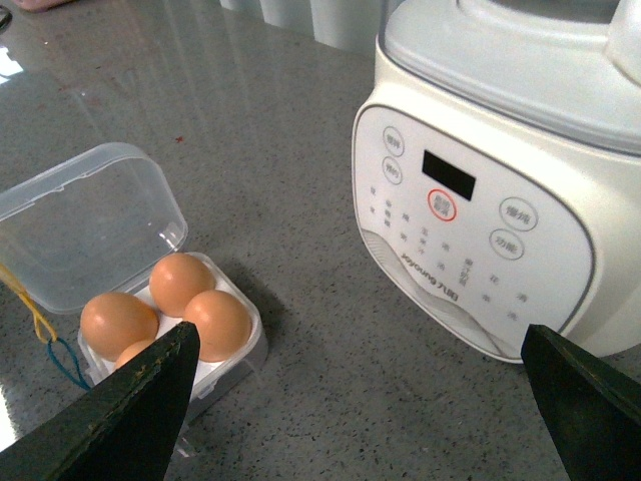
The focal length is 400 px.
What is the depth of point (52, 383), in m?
0.279
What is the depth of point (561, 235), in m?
0.148
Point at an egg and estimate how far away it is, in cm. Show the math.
Location: (178, 278)
Edge pixels: (155, 302), (200, 261)
Size in the image = √((200 − 155)² + (302 − 261)²) = 61 px
Real size ≈ 4.0 cm
Distance from the camera = focal length × real size ÷ size in the image = 400 × 4.0 ÷ 61 = 26.2 cm
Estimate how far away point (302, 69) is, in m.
0.563
